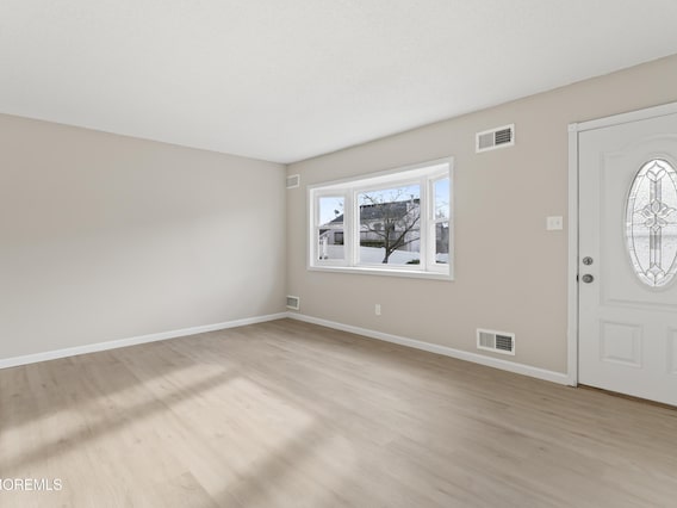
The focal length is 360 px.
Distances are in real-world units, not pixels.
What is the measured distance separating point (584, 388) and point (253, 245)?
175 inches

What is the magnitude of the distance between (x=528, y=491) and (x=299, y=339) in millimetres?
3211

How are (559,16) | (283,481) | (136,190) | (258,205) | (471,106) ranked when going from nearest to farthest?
(283,481), (559,16), (471,106), (136,190), (258,205)

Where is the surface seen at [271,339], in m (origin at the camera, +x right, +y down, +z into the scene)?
(-0.90, 1.13, 4.67)

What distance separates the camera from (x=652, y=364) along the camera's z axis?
111 inches

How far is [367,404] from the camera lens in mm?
2797

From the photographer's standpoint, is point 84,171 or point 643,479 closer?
point 643,479

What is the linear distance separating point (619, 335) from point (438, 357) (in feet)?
5.25

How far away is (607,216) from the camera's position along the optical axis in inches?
119

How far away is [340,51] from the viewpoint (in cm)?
255

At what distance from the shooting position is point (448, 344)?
400 centimetres

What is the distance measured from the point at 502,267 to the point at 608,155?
49.4 inches

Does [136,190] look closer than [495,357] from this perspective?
No

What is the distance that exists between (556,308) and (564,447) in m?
1.38

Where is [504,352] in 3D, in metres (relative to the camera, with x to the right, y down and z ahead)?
(1.62, 0.97, 3.57)

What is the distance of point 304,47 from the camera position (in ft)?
8.15

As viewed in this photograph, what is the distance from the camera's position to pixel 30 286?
12.1 feet

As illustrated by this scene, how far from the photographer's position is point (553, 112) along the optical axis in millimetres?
3253

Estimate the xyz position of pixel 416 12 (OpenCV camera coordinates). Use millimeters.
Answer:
(461, -1438, 2144)

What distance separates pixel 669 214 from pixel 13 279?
19.5 feet

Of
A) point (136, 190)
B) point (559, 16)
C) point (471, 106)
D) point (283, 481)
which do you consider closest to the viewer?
point (283, 481)

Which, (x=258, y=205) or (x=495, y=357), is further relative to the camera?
(x=258, y=205)

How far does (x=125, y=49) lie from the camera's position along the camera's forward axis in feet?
8.03
